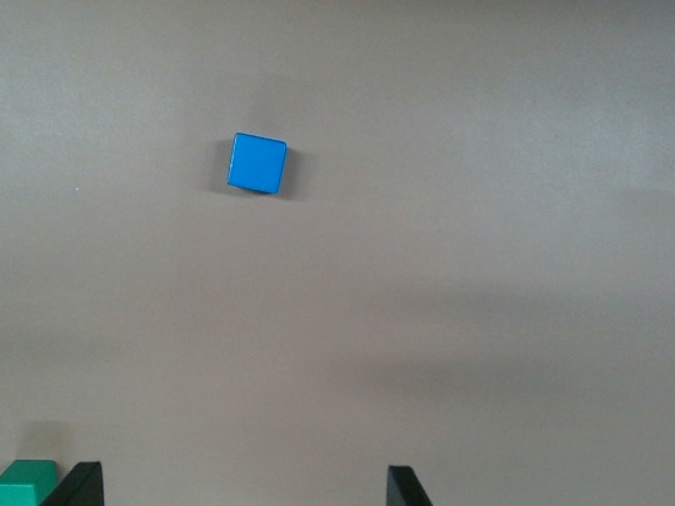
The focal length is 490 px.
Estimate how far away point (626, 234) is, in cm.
52.4
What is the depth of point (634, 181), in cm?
51.0
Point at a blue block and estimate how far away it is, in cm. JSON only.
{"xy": [256, 164], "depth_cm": 45.6}
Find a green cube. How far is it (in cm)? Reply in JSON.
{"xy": [24, 489], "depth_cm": 54.1}
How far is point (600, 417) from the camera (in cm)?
57.7
